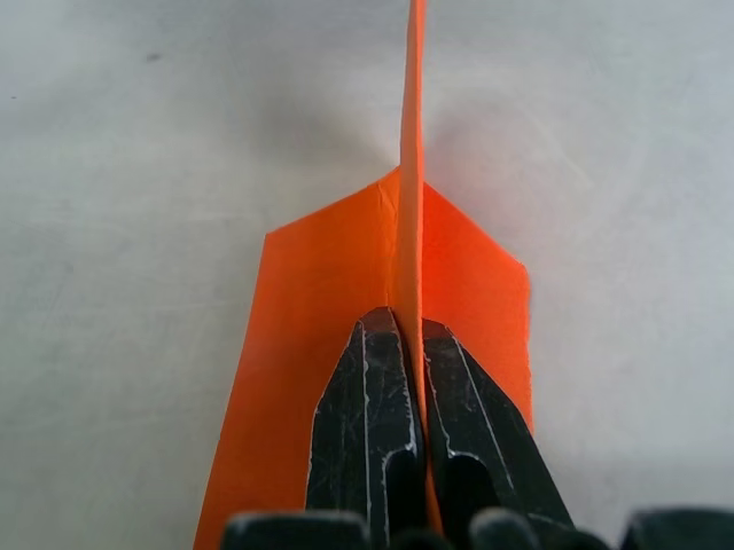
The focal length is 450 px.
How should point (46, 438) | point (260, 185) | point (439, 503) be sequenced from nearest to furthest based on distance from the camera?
point (439, 503) < point (46, 438) < point (260, 185)

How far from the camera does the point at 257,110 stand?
5.98 inches

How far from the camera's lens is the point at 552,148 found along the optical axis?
0.140 meters

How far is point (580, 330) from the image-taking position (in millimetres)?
110

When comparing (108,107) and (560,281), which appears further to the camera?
(108,107)

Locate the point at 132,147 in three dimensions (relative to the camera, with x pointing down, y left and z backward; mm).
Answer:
(-42, 78, -148)

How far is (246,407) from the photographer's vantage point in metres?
0.105

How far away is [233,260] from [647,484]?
4.42 inches

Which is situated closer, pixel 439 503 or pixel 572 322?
pixel 439 503

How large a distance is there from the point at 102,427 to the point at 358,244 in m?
0.077

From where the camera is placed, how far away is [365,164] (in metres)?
0.142

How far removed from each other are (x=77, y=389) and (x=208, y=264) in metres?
0.045

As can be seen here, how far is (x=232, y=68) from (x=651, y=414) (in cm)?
16.5

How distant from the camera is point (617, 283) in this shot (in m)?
0.116

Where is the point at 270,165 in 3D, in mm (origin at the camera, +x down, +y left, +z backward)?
(-34, 31, -143)

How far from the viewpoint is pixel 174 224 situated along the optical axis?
134mm

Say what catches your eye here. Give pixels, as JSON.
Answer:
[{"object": "paper", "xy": [309, 343]}]

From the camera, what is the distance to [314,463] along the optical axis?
0.060 m
